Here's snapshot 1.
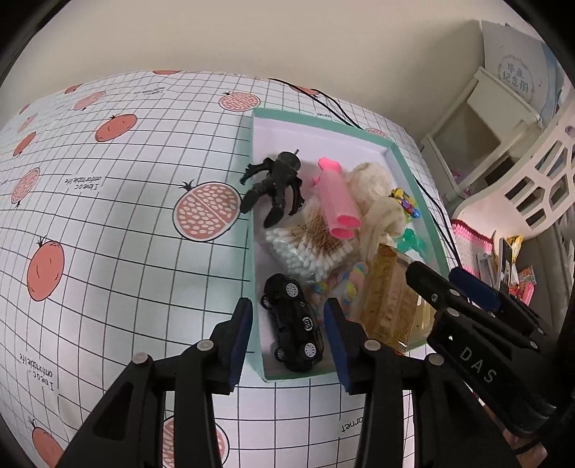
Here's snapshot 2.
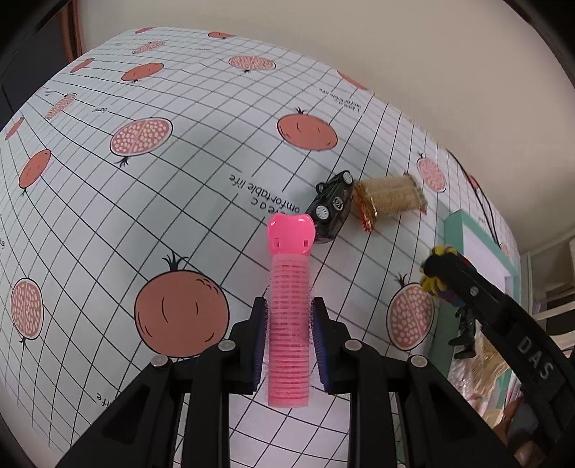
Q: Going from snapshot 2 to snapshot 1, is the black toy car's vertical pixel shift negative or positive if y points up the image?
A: Negative
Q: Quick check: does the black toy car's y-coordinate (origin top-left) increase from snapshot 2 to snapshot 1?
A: Yes
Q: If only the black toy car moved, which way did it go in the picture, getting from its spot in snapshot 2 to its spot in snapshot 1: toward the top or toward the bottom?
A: Toward the bottom
